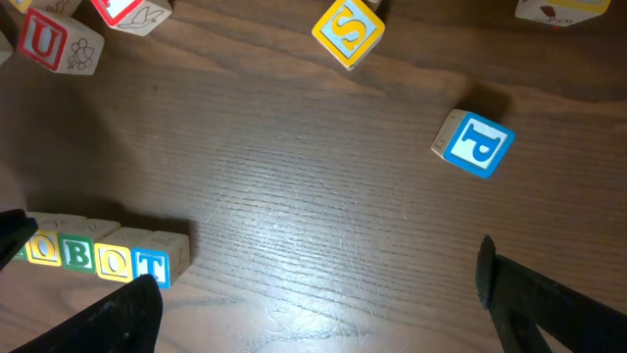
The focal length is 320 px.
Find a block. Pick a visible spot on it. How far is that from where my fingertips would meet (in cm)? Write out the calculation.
Where the fingertips would meet: pixel (309, 291), depth ≈ 9.5 cm
Block: pixel (473, 141), depth ≈ 17.6 cm
Forward = object depth − fingertip depth = 17.6 − 9.5 = 8.1 cm
Right of the fingertips ≈ 9.1 cm
Down from the fingertips ≈ -5.3 cm
Straight-line distance = √(forward² + right² + down²) = √(8.1² + 9.1² + (-5.3)²) = 13.3 cm
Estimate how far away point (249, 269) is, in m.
0.253
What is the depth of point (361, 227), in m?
0.230
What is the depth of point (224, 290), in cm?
26.1
